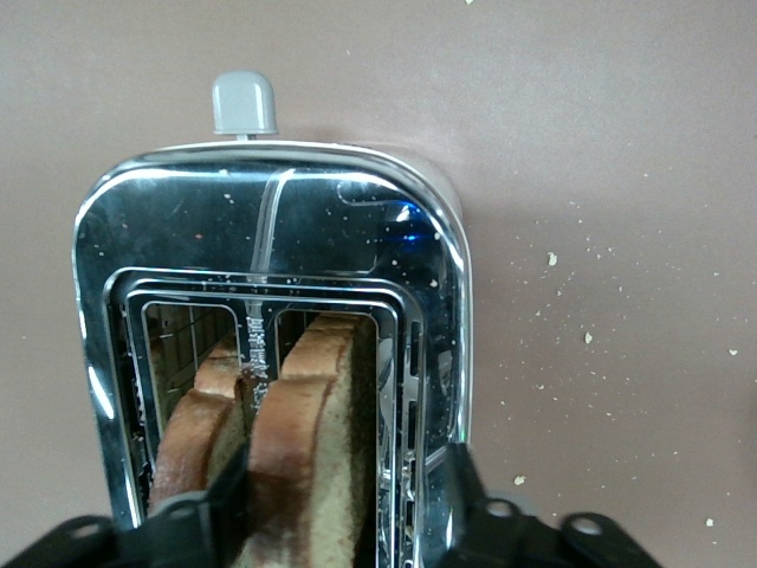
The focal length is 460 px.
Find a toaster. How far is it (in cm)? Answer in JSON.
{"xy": [248, 236], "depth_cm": 15.2}
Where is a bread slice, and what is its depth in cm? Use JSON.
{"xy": [311, 468], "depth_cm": 13.4}
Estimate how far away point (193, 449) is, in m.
0.146
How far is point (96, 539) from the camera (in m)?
0.101
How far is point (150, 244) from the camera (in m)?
0.157
